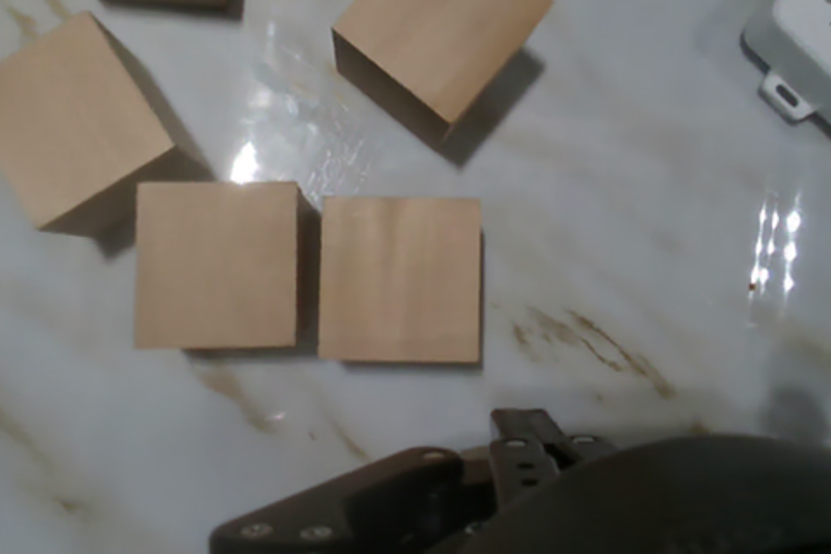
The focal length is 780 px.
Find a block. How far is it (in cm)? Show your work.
Location: (402, 243)
Edges: (398, 360), (401, 199)
Apparent size = √((401 − 398)² + (360 − 199)²) = 161 px
Real size ≈ 5.9 cm
Depth = focal length × real size / apparent size = 780 × 5.9 / 161 = 28.6 cm
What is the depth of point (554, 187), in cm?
34.7
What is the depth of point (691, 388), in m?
0.34
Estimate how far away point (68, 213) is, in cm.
28.4
